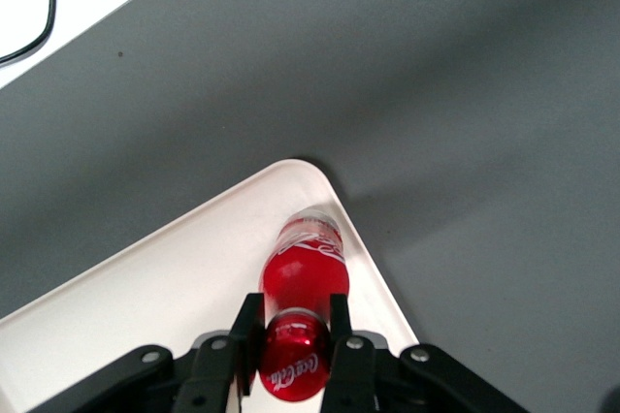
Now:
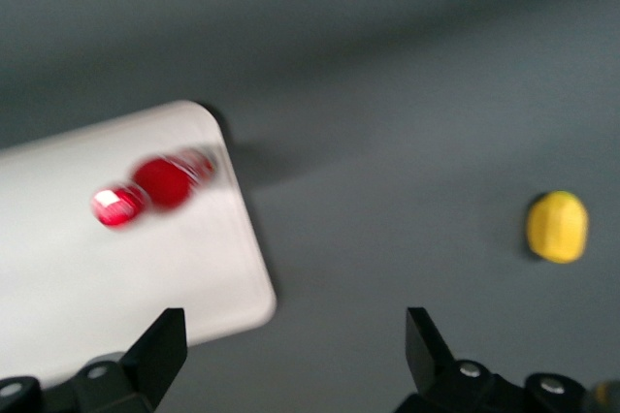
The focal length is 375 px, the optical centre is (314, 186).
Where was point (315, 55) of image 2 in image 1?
[426, 62]
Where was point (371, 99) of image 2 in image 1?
[509, 98]
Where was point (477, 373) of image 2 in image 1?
on the gripper
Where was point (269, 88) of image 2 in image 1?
[377, 118]
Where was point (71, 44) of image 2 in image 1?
[136, 126]
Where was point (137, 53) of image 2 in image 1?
[211, 117]
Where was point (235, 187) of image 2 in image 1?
[364, 252]
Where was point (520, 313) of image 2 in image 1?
out of view
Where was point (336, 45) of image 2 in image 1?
[449, 43]
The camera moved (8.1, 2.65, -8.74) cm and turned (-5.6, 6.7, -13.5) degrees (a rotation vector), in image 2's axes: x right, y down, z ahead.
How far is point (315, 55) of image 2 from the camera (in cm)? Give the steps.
Same point in image 1: (426, 62)
Lens distortion: small
Corrected for the turn = (426, 62) rotated by (5.6, -6.7, 13.5) degrees = (413, 50)
Disparity in x = 413 − 315 = 98 px
Pixels from centre = 413 − 314 = 99 px
Depth = (focal length × move right − pixels from centre × move ahead) ÷ disparity = (375 × 8.1 − 99 × (-8.74)) ÷ 98 = (3037.5 − (-865.26)) ÷ 98 = 3902.76 ÷ 98 = 39.8 cm
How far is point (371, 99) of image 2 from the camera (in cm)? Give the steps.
Same point in image 1: (509, 98)
Lens distortion: small
Corrected for the turn = (509, 98) rotated by (5.6, -6.7, 13.5) degrees = (479, 107)
Disparity in x = 479 − 371 = 108 px
Pixels from centre = 479 − 314 = 165 px
Depth = (focal length × move right − pixels from centre × move ahead) ÷ disparity = (375 × 8.1 − 165 × (-8.74)) ÷ 108 = (3037.5 − (-1442.1)) ÷ 108 = 4479.6 ÷ 108 = 41.5 cm
